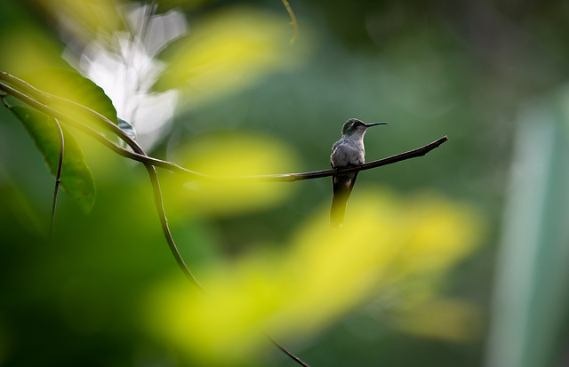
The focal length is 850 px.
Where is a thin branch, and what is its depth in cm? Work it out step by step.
Location: (58, 172)
Opposite edges: (50, 236), (56, 118)
Size in the image = sqrt((56 - 50)**2 + (236 - 118)**2) = 118 px
Physical size ~ 8.2 cm
Depth = focal length * physical size / size in the image = 850 * 8.2 / 118 = 59.1 cm
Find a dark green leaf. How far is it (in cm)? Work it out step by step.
Location: (51, 154)
Opposite edges: (22, 106), (93, 203)
Size in the image = sqrt((93 - 22)**2 + (203 - 106)**2) = 120 px
Physical size ~ 8.9 cm
Depth = focal length * physical size / size in the image = 850 * 8.9 / 120 = 63.0 cm
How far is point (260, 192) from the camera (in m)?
0.736
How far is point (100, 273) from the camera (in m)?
0.488
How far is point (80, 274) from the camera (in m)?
0.488
